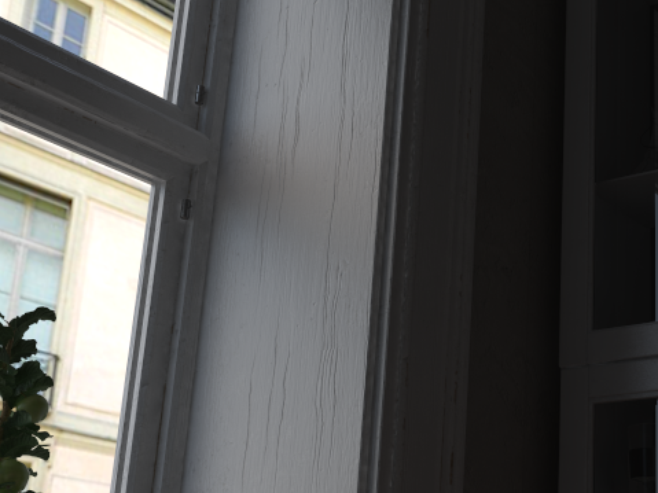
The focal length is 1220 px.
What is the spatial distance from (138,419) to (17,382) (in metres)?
0.34

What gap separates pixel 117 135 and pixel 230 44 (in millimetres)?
309

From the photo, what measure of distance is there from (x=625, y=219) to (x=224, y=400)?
2.47 ft

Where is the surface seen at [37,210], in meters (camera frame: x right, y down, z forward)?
(-1.41, -0.17, 6.31)

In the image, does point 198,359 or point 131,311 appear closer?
point 198,359

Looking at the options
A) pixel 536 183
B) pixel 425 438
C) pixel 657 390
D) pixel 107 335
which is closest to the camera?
pixel 425 438

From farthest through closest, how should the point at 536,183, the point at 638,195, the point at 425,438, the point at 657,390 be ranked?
the point at 536,183, the point at 638,195, the point at 657,390, the point at 425,438

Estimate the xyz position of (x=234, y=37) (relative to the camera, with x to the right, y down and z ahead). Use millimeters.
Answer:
(-165, -373, 2242)

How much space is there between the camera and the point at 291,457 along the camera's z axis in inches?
72.5

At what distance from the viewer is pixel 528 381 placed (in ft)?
6.96

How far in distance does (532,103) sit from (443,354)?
0.62 m

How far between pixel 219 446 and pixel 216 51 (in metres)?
0.71

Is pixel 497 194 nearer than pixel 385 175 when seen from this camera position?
No

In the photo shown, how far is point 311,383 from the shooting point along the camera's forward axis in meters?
1.86

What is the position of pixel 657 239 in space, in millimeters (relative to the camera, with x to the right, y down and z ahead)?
(563, -13, 2045)

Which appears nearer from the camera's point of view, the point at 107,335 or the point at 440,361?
the point at 440,361

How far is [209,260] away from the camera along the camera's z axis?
2.10 meters

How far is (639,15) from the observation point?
2213 mm

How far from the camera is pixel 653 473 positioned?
6.30ft

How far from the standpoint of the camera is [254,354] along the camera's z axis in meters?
1.96

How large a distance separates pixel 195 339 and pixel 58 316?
438 cm

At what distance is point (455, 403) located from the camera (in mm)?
1894

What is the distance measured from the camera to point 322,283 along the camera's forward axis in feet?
6.26
